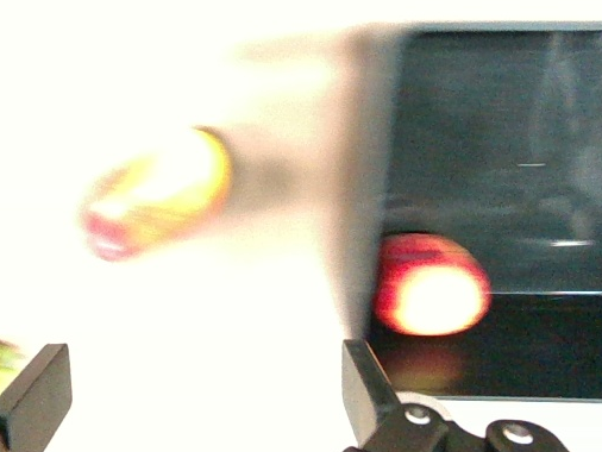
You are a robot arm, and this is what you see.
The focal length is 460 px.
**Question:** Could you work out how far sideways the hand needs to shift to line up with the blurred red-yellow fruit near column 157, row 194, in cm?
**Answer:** Probably 4 cm to the left.

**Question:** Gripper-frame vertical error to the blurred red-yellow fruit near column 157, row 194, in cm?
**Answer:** It's 4 cm up.

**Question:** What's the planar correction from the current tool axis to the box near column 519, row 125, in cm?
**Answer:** The gripper should go 21 cm to the right and 8 cm up.

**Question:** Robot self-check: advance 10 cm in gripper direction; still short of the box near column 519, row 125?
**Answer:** Yes

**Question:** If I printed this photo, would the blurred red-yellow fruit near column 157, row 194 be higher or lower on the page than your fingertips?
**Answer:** In the photo, the blurred red-yellow fruit near column 157, row 194 appears higher than the fingertips.

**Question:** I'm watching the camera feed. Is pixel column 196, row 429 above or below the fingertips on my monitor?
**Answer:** Pixel column 196, row 429 appears below the fingertips in the image.

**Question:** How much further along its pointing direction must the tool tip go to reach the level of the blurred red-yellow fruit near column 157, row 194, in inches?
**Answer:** 6 in.

